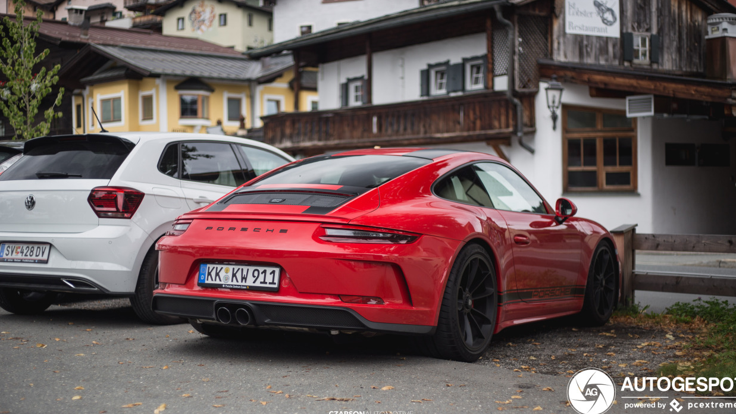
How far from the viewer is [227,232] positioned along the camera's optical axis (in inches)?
195

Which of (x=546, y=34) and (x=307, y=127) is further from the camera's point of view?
(x=307, y=127)

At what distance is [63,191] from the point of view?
6367 mm

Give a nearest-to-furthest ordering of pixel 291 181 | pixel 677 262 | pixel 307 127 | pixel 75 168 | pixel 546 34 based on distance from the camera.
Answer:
pixel 291 181 → pixel 75 168 → pixel 677 262 → pixel 546 34 → pixel 307 127

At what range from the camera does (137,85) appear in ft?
135

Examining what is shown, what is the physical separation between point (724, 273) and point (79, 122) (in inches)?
1509

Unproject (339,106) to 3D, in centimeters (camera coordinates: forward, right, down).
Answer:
(2801, -97, -342)

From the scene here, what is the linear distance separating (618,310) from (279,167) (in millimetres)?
3636

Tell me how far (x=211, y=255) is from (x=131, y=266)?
1.59m

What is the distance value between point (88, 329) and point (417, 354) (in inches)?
106

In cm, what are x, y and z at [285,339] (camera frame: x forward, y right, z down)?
(582, -58, 94)

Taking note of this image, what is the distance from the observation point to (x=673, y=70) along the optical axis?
23.6m

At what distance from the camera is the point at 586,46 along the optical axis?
2207 centimetres

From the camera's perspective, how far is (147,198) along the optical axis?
6.43 m

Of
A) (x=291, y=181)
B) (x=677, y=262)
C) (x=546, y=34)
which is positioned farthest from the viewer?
(x=546, y=34)

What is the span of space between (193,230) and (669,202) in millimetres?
18079

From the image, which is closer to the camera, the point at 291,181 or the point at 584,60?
the point at 291,181

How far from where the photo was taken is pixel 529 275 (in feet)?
19.3

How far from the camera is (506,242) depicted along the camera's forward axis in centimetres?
557

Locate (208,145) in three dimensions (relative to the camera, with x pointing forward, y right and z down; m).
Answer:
(7.38, -1.42, -0.55)

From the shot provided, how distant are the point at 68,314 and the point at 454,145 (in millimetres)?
16616

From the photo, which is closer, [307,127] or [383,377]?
[383,377]

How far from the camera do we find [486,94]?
20.8 m
